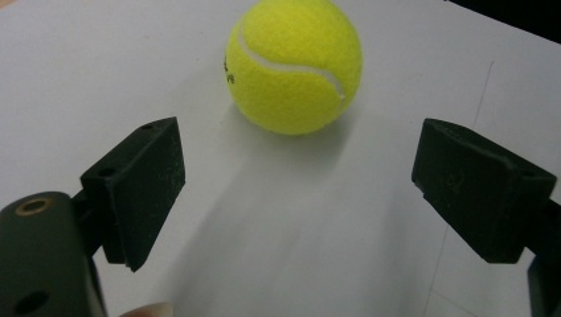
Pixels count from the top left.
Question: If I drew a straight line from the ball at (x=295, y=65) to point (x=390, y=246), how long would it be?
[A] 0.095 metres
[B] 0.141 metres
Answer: [A] 0.095 metres

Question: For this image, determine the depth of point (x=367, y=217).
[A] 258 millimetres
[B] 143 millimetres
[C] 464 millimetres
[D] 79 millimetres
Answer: [B] 143 millimetres

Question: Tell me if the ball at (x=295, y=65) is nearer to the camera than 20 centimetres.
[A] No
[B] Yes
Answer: [B] Yes

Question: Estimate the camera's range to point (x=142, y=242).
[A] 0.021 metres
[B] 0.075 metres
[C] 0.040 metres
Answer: [B] 0.075 metres

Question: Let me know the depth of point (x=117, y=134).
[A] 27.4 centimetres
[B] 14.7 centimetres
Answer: [B] 14.7 centimetres

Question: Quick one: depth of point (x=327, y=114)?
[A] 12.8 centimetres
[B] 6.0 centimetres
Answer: [A] 12.8 centimetres

